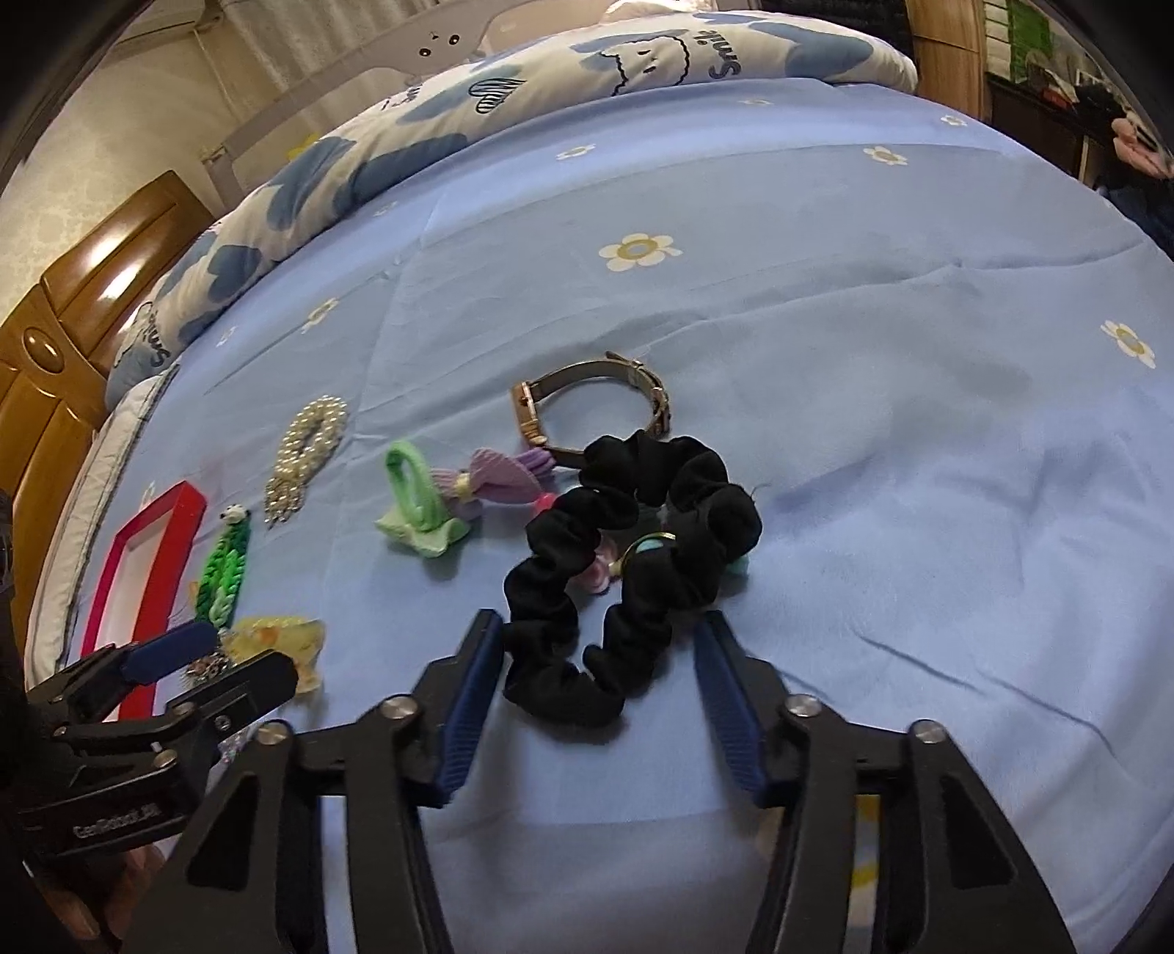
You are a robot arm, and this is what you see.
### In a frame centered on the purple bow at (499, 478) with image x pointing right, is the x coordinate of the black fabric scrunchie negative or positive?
Positive.

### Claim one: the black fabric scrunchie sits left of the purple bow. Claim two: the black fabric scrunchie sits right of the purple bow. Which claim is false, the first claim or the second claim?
The first claim.

